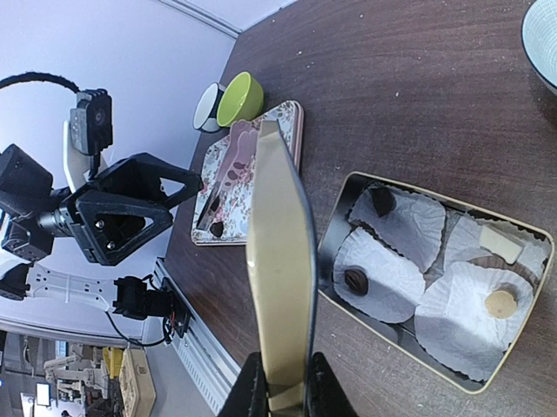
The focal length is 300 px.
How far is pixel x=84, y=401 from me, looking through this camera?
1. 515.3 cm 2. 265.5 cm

2. 265.5 cm

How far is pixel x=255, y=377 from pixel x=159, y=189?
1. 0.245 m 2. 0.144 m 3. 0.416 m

1. 0.245 m

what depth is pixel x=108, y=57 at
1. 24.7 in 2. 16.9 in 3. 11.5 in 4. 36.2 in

1. 24.7 in

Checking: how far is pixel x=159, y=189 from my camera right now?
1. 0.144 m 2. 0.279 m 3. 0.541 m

2. 0.279 m

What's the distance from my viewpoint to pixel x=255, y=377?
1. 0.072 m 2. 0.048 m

1. 0.072 m

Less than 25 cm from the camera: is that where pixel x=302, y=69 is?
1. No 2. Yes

1. No

